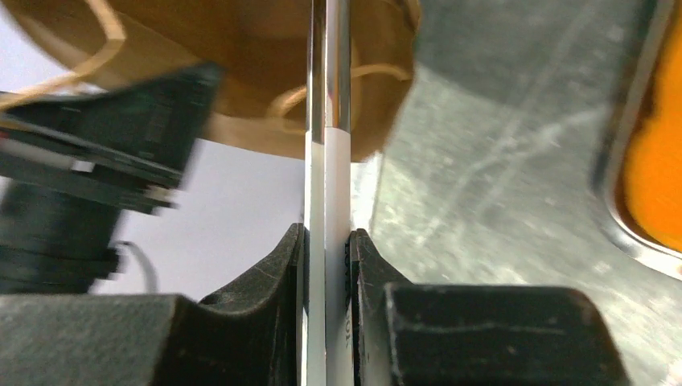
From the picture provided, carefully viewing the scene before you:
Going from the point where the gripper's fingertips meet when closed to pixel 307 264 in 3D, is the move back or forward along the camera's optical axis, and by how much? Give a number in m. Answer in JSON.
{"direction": "back", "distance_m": 0.050}

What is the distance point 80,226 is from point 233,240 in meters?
0.485

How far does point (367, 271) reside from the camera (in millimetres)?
94

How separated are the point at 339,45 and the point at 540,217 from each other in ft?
0.551

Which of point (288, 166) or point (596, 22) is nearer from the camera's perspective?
point (596, 22)

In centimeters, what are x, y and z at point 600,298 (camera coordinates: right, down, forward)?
(14.1, 6.0, 19.2)

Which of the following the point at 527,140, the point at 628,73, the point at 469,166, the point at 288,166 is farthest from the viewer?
the point at 288,166

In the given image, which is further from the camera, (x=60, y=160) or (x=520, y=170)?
(x=520, y=170)

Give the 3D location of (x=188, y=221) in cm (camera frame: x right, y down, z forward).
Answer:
(-27.2, 5.2, 59.7)

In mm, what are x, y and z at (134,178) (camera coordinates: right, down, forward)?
(-116, -7, 189)

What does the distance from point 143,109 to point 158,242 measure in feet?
1.518

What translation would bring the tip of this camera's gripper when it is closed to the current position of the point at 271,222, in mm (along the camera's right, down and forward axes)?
(-140, 41, 523)

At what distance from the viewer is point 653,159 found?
0.480 ft

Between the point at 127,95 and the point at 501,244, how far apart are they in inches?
10.26

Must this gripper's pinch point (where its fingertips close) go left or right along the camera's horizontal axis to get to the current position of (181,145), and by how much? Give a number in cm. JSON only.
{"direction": "left", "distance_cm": 9.3}

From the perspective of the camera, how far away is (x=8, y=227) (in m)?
0.168

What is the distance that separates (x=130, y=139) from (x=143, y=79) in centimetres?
4.6

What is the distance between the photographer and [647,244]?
0.536 ft

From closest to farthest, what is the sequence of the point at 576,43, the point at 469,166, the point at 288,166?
the point at 576,43 → the point at 469,166 → the point at 288,166

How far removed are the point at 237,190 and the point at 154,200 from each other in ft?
1.428

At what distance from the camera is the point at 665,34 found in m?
0.158

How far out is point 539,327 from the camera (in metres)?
0.032

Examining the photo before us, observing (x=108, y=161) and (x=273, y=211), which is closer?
(x=108, y=161)

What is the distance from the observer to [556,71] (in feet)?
0.702

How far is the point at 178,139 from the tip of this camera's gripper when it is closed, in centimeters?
12.0

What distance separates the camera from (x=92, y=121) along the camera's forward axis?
0.601ft

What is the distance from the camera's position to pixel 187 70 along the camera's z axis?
21.3 centimetres
